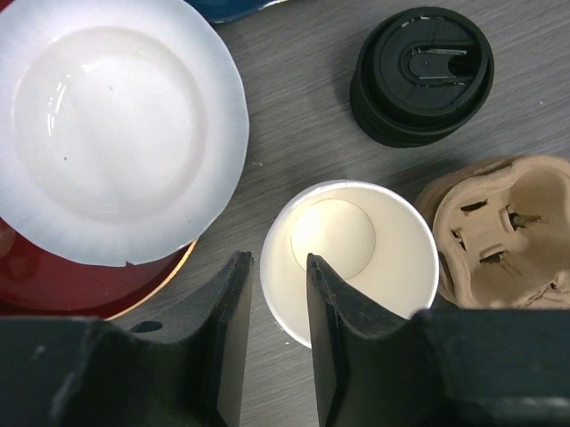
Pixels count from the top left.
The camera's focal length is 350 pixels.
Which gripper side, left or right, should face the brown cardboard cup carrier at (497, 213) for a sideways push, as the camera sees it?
right
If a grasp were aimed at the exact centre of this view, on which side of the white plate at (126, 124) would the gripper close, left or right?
right
